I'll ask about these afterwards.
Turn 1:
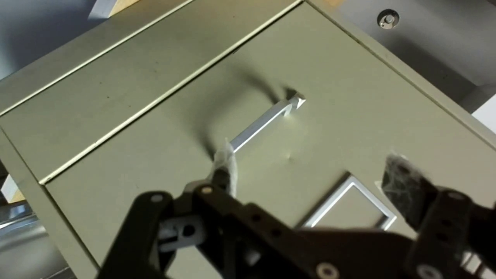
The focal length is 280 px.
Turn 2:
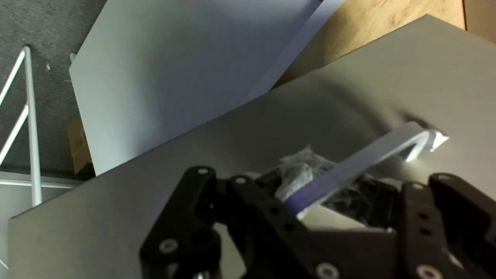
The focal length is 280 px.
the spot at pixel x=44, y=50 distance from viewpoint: 918 millimeters
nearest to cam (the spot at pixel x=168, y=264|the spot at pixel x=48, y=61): the spot at pixel x=168, y=264
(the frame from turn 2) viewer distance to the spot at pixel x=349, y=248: 86 millimeters
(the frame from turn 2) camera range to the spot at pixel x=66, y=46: 940 millimeters
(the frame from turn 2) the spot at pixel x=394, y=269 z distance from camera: 78 millimeters
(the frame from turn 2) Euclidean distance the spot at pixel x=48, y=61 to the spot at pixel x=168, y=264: 1118 millimeters
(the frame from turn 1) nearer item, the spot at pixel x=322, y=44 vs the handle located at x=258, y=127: the handle located at x=258, y=127
